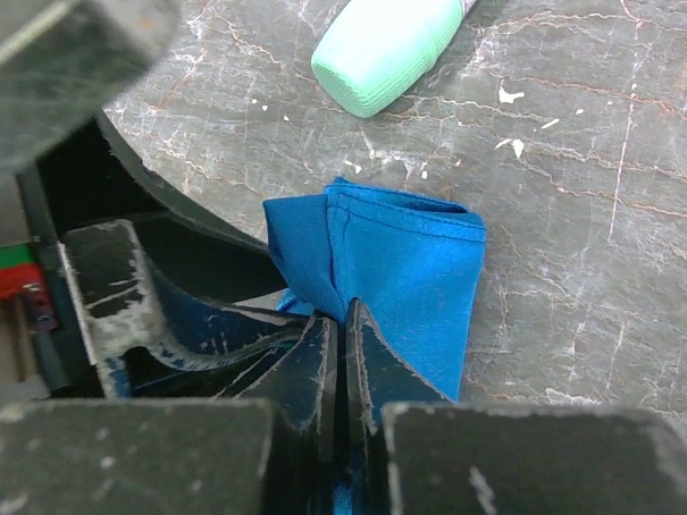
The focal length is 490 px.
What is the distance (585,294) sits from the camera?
0.20 m

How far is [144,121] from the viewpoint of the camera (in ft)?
0.87

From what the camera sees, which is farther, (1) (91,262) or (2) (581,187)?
(2) (581,187)

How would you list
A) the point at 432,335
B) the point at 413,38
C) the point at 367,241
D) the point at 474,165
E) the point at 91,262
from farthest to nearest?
the point at 474,165 → the point at 413,38 → the point at 432,335 → the point at 367,241 → the point at 91,262

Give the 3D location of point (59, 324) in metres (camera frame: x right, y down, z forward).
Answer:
(-0.050, 0.012, 0.087)

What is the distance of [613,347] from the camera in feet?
0.63

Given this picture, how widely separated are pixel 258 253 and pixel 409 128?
104 mm

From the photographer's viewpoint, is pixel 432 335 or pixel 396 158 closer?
pixel 432 335

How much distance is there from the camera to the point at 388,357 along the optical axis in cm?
9.9

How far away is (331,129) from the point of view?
9.38 inches

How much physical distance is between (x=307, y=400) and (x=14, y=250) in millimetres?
53

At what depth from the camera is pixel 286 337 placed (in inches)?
5.80

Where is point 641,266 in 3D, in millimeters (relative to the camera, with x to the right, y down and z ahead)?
(120, 3, 195)

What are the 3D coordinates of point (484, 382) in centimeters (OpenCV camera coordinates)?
(5.8, 5.1, 20.0)

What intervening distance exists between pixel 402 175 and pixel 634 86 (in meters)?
0.11

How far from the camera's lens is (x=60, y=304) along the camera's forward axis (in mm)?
84

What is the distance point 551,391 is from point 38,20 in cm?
20.0

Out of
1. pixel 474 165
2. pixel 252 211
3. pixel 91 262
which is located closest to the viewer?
pixel 91 262

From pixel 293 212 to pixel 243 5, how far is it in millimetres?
179

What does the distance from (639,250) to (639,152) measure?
42 mm

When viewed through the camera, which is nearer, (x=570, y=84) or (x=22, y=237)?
(x=22, y=237)

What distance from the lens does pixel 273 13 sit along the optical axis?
25.9 cm

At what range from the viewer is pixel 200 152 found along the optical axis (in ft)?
0.83
